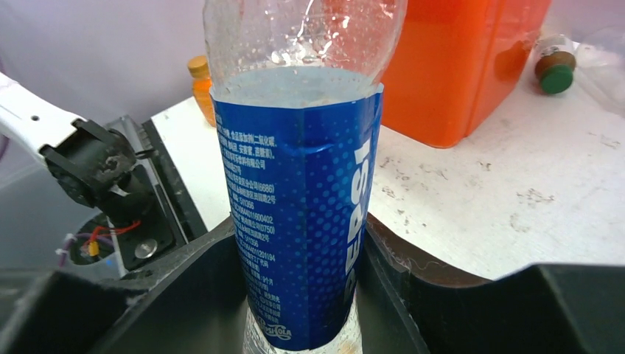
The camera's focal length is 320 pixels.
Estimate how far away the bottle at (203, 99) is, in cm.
54.9
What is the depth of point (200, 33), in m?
0.66
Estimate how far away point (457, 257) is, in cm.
34.9
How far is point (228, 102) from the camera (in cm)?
7.1
